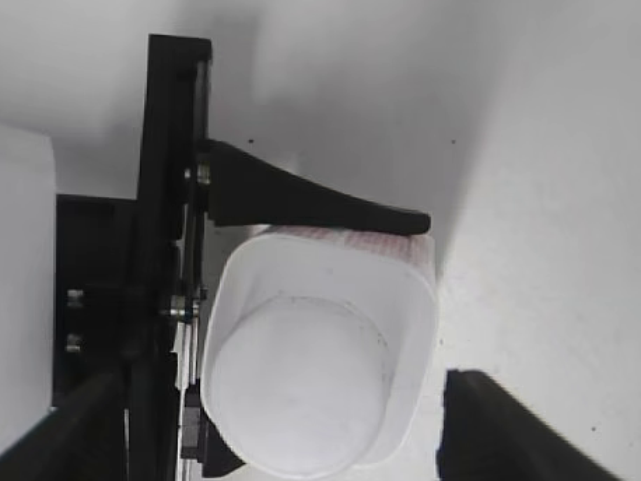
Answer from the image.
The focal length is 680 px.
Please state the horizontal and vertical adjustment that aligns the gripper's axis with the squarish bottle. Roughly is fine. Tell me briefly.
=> It needs 3 centimetres right and 0 centimetres up.
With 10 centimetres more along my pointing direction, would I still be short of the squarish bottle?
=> No
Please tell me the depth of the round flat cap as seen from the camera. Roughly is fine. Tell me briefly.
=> The camera is 15 centimetres from the round flat cap.
